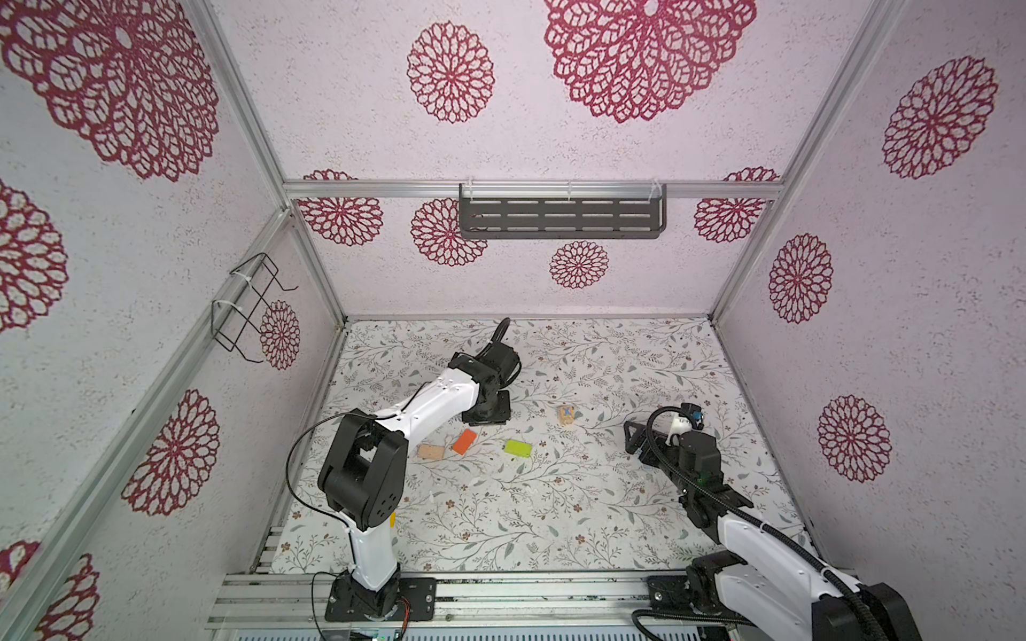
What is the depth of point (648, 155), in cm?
91.0
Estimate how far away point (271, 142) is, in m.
0.876
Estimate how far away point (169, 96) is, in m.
0.651
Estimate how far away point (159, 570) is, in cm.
63.7
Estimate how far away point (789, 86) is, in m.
0.807
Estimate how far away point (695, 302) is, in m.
1.247
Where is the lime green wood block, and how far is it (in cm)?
(517, 447), 96.1 cm
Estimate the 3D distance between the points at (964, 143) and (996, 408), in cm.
39.3
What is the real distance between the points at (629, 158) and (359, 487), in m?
0.876
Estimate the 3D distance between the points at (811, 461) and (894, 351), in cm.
31.3
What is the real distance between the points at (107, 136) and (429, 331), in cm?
76.6
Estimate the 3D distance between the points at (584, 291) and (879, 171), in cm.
69.0
